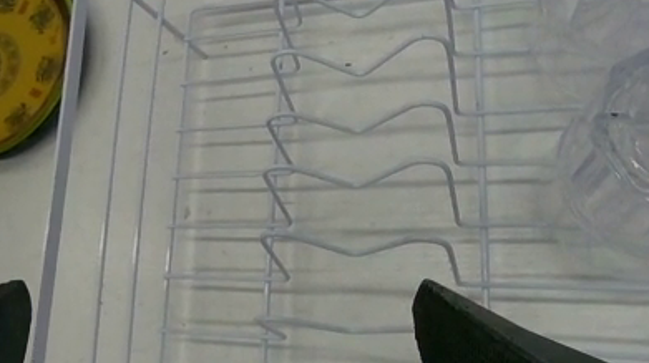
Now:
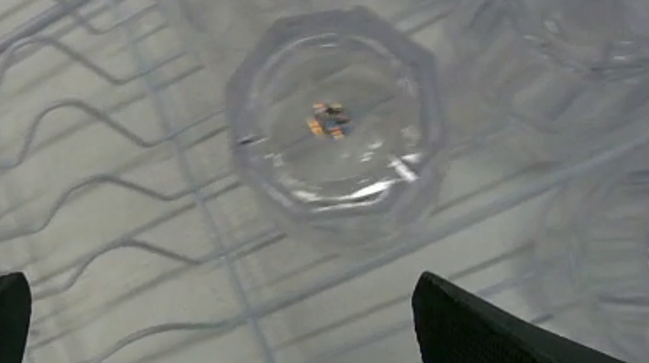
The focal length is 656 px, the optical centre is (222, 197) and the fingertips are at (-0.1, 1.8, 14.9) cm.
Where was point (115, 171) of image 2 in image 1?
[421, 127]
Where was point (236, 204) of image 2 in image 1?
[506, 198]
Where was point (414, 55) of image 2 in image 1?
out of view
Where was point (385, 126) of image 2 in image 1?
out of view
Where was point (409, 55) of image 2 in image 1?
out of view
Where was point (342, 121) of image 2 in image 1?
out of view
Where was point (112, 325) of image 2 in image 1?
[348, 251]
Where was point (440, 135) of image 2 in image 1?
out of view
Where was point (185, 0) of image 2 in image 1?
out of view
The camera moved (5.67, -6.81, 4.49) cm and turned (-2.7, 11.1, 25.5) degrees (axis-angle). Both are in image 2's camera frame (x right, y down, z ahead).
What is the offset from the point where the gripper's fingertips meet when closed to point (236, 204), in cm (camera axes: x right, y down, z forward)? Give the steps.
Same point in image 1: (506, 198)
Lens distortion: small
Corrected for the turn = (506, 198) rotated by (2.7, -11.1, -25.5) degrees = (338, 80)
Shift in y = 80 - 204 = -124 px
Pixels from centre = 80 - 197 = -117 px
Depth = (focal length * move down - pixels from centre * move ahead) / shift = (656 * (-6.81) - (-117) * 4.49) / (-124) = (-4467.36 - (-525.33)) / (-124) = -3942.03 / (-124) = 31.8 cm
Right of the camera = (x - centre x) * depth / focal length = (236 - 222) * 31.8 / 656 = 0.7 cm
Down from the camera = (y - centre y) * depth / focal length = (204 - 197) * 31.8 / 656 = 0.3 cm
Offset = (right, down, depth) - fingertips = (0.7, 0.3, 31.8) - (-0.1, 1.8, 14.9) = (0.8, -1.5, 16.9) cm
Between the fingers? no
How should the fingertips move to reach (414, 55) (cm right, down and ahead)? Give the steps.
Same point in image 1: out of view, so can't triangulate
Estimated depth ~ 19.2 cm
Right of the camera = (x - centre x) * depth / focal length = (414 - 222) * 19.2 / 656 = 5.6 cm
Down from the camera = (y - centre y) * depth / focal length = (55 - 197) * 19.2 / 656 = -4.2 cm
Offset = (right, down, depth) - fingertips = (5.6, -4.2, 19.2) - (-0.1, 1.8, 14.9) = (5.7, -6.0, 4.3) cm
Between the fingers? no
